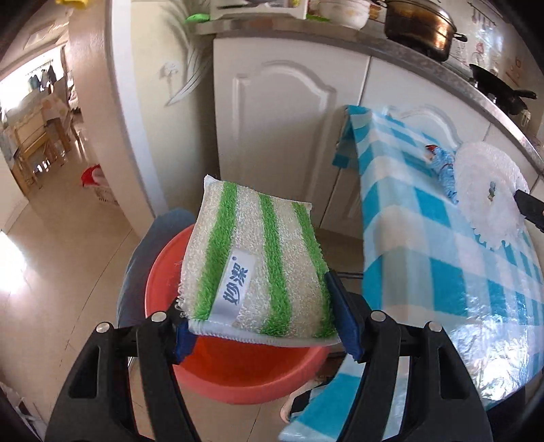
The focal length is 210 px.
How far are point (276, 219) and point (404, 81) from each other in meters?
0.51

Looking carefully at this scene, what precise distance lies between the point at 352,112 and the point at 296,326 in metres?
0.50

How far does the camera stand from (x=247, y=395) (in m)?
0.13

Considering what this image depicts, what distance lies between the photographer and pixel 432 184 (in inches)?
9.27

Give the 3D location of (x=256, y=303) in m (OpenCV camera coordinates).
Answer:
(-0.005, 0.035, 0.084)

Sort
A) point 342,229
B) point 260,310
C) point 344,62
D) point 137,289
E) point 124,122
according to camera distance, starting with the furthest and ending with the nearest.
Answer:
point 342,229
point 344,62
point 124,122
point 137,289
point 260,310

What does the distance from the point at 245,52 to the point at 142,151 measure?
1.175ft

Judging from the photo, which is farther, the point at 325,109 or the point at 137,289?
the point at 325,109

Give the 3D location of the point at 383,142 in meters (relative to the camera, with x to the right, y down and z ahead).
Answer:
(0.193, -0.135, 0.295)

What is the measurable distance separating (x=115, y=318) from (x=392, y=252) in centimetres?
89.6

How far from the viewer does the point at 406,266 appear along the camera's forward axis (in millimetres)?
143

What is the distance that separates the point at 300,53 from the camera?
0.37 metres

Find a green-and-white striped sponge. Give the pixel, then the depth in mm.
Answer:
[258,261], 103 mm

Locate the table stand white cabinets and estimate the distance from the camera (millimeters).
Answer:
[282,112], 510 millimeters

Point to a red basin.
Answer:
(245, 370)

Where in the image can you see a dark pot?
(422, 29)

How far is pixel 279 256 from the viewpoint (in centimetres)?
11.3

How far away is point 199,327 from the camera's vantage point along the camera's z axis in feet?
0.23

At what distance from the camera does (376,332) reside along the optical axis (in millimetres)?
64

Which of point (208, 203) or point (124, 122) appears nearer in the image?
point (208, 203)

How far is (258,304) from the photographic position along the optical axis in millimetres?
84
